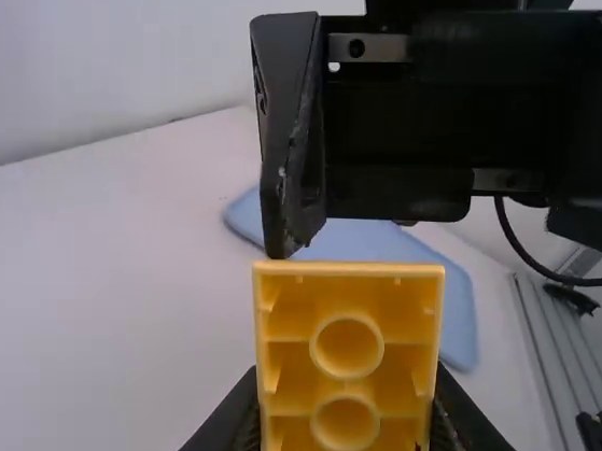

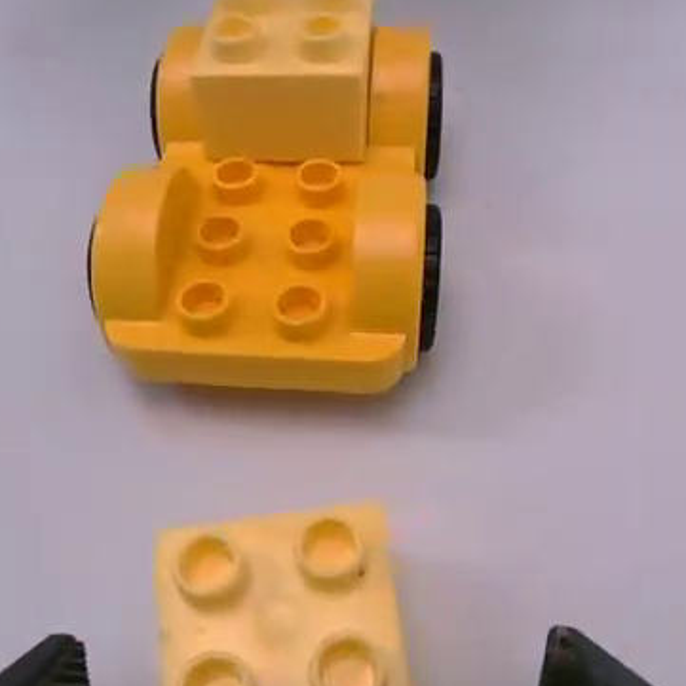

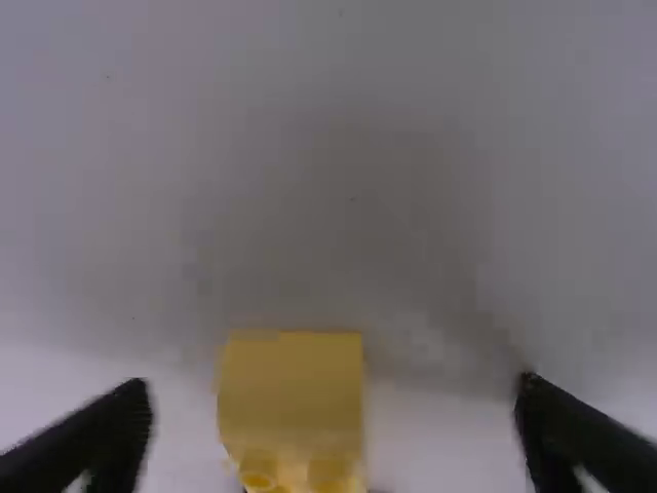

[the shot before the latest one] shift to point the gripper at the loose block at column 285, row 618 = left: 3 millimeters, then up: 5 millimeters
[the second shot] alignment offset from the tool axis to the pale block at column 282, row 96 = left: 6 millimeters, then up: 63 millimeters
